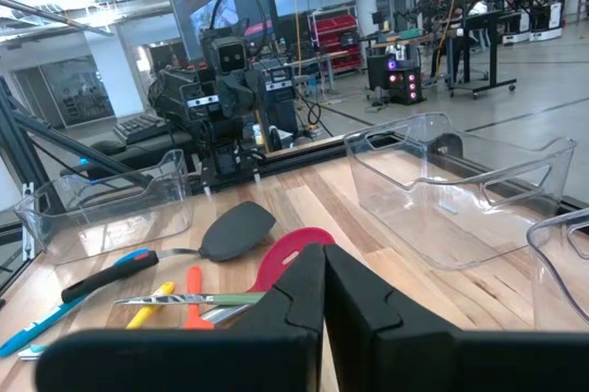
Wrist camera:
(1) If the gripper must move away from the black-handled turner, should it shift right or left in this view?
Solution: right
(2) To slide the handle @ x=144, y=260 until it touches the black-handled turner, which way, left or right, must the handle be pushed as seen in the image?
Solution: right
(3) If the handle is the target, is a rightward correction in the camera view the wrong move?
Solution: yes
